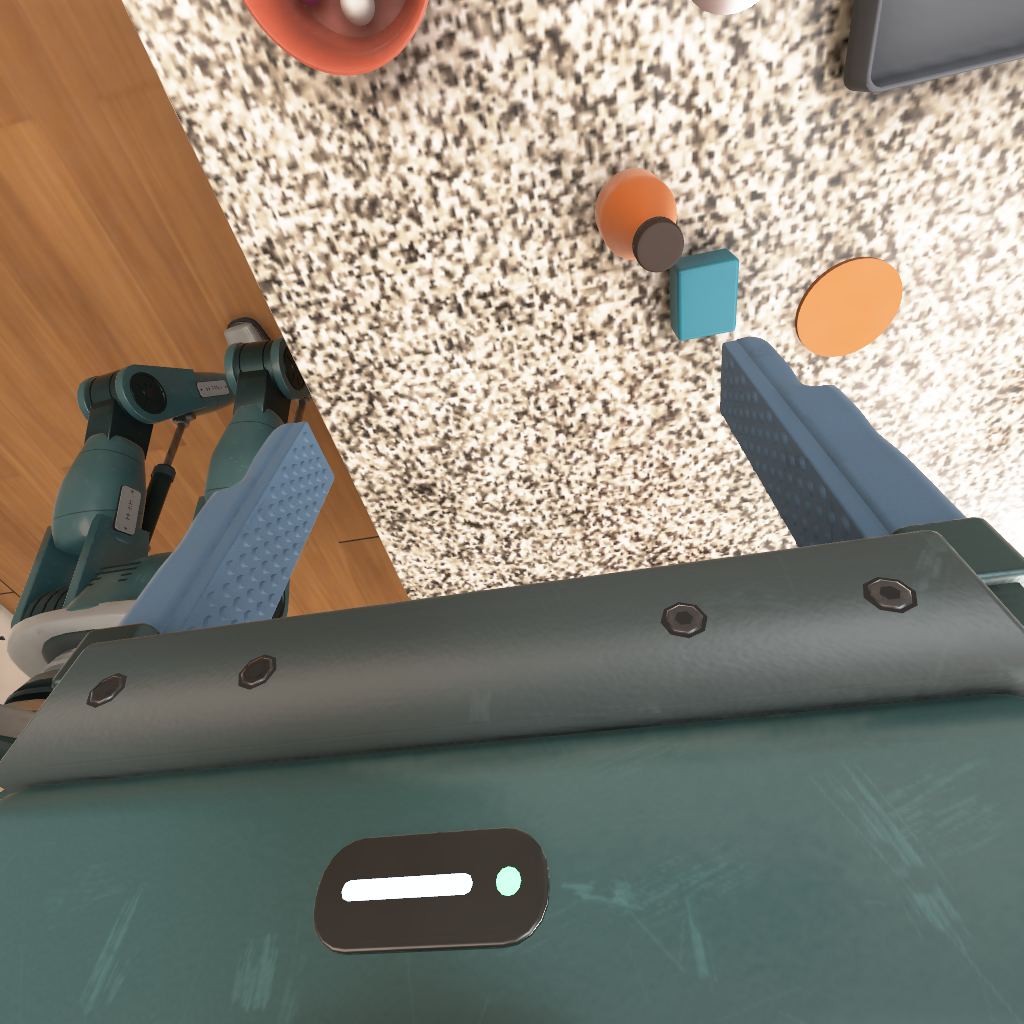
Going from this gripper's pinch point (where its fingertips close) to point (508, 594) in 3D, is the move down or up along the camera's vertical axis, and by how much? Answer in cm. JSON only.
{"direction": "down", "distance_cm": 3.7}

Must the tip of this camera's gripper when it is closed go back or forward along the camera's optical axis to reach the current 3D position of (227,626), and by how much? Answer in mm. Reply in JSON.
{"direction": "back", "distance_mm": 77}

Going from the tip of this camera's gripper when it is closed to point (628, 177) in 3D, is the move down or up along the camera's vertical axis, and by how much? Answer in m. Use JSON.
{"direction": "up", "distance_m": 0.197}

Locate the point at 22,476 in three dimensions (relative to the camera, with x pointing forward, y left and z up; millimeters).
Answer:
(1662, 1484, 108)

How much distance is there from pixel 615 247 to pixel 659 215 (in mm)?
45

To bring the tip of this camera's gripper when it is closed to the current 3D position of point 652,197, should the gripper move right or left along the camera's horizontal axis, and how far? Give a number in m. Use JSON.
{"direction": "right", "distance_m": 0.089}

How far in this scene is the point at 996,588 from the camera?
2.72 inches

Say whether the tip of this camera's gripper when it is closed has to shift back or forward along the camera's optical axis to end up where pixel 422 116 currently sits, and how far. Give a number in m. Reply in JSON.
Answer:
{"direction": "forward", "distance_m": 0.224}

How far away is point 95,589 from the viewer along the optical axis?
0.710 m

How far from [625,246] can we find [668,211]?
0.032 meters

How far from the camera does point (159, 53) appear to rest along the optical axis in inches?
13.97

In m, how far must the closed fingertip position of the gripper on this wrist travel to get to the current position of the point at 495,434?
0.386

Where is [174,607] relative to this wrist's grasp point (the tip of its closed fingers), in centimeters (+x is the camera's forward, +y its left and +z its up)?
(-5.1, 6.1, -4.4)

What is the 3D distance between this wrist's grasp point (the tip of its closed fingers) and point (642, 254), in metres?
0.225

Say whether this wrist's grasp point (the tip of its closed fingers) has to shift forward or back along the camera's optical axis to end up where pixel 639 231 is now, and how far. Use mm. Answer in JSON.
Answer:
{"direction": "forward", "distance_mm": 170}

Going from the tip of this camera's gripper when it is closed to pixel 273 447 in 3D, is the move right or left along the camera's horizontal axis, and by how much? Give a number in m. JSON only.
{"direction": "left", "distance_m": 0.061}

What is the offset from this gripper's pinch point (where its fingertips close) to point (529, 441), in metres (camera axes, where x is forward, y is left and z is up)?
(0.387, -0.017, 0.043)

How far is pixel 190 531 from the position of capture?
0.389 feet

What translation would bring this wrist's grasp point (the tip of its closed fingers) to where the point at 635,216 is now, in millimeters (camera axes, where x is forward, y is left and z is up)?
(189, -77, 157)

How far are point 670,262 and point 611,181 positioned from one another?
106 mm
